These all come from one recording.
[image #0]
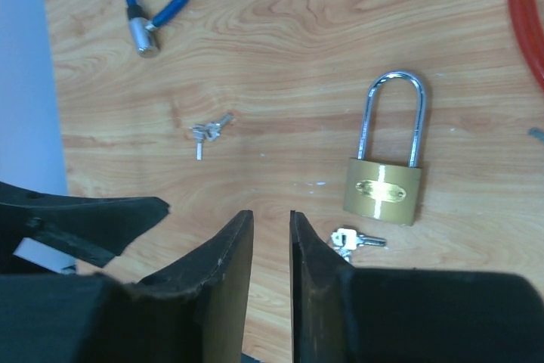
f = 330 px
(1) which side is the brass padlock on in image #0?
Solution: Right
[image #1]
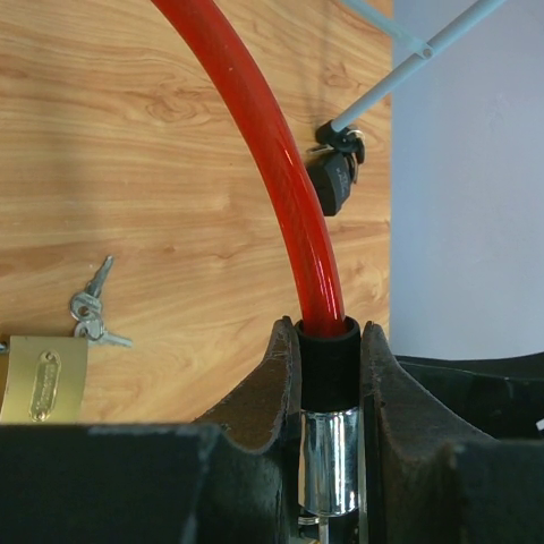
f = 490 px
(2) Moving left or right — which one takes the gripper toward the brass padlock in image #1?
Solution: Left
